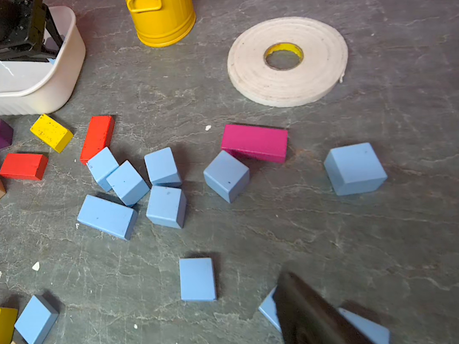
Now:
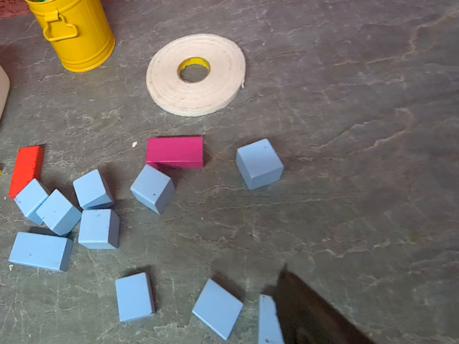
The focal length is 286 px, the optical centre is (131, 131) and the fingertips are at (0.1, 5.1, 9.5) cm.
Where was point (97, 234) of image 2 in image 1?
[166, 211]
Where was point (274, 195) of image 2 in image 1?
[367, 206]
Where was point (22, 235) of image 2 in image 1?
[90, 198]
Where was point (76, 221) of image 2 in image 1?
[143, 194]
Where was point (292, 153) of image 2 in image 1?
[395, 163]
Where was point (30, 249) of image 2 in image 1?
[97, 213]
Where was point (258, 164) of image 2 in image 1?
[354, 169]
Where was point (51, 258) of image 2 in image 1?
[117, 225]
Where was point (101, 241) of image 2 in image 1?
[169, 219]
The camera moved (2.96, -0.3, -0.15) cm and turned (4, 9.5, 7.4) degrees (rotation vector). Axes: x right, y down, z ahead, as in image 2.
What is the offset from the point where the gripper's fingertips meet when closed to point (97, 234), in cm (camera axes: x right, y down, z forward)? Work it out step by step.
In image 1: (166, 211)
Lens distortion: small
Corrected for the turn = (166, 211) rotated by (-4, -9.5, -7.4) degrees = (130, 230)
Disparity in x = 130 - 97 = 33 px
Pixels from centre = 130 - 131 = -1 px
Depth = (focal length × move right - pixels from centre × move ahead) / disparity = (286 × 2.96 - (-1) × (-0.15)) / 33 = (846.56 - 0.15) / 33 = 846.41 / 33 = 25.6 cm
Right of the camera ≈ -3.1 cm
Down from the camera ≈ 8.6 cm
Offset = (right, down, depth) - fingertips = (-3.1, 8.6, 25.6) - (0.1, 5.1, 9.5) = (-3.2, 3.5, 16.1) cm
Would the fingertips close on that exact spot? no
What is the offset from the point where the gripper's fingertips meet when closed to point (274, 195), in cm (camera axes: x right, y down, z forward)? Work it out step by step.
In image 1: (367, 206)
Lens distortion: small
Corrected for the turn = (367, 206) rotated by (-4, -9.5, -7.4) degrees = (307, 193)
Disparity in x = 307 - 274 = 33 px
Pixels from centre = 307 - 131 = 176 px
Depth = (focal length × move right - pixels from centre × move ahead) / disparity = (286 × 2.96 - 176 × (-0.15)) / 33 = (846.56 - (-26.4)) / 33 = 872.96 / 33 = 26.5 cm
Right of the camera ≈ 13.3 cm
Down from the camera ≈ 5.5 cm
Offset = (right, down, depth) - fingertips = (13.3, 5.5, 26.5) - (0.1, 5.1, 9.5) = (13.2, 0.4, 17.0) cm
Would the fingertips close on that exact spot? no
